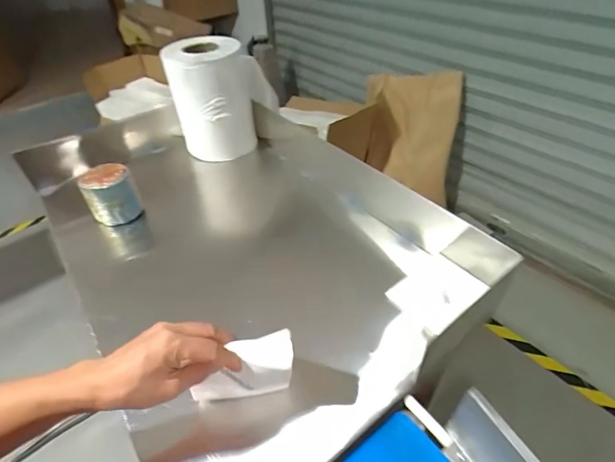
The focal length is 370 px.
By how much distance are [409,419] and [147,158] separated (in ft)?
2.570

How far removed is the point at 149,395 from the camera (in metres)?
0.325

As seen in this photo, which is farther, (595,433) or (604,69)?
(604,69)

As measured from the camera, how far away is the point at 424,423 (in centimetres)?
44.0

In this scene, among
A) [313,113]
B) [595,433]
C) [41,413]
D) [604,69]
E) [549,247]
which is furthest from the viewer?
[313,113]

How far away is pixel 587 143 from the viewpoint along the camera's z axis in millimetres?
1643

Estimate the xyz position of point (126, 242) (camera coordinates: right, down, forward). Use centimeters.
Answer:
(-36.1, 2.4, 73.3)

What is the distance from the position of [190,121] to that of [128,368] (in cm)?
66.2

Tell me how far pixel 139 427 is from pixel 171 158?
0.626 meters

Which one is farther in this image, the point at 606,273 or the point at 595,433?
the point at 606,273

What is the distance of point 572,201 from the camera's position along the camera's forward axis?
173.0 centimetres

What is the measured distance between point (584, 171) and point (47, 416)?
2.071 meters

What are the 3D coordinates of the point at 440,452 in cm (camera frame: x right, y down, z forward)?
(15.1, 25.1, 41.6)

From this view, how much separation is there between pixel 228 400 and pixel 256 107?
71.9 cm

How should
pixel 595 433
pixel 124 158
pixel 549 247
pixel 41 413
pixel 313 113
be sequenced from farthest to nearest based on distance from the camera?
pixel 313 113, pixel 549 247, pixel 595 433, pixel 124 158, pixel 41 413

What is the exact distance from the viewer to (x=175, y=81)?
0.776 metres

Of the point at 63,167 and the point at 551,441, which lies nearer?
the point at 63,167

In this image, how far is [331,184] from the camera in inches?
30.18

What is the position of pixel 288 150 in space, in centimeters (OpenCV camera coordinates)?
(-4.5, -19.2, 88.1)

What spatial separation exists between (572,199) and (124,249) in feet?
6.250

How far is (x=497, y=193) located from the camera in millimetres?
1856

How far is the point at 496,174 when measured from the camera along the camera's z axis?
182.7 centimetres

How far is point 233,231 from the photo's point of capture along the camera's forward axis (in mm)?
1045
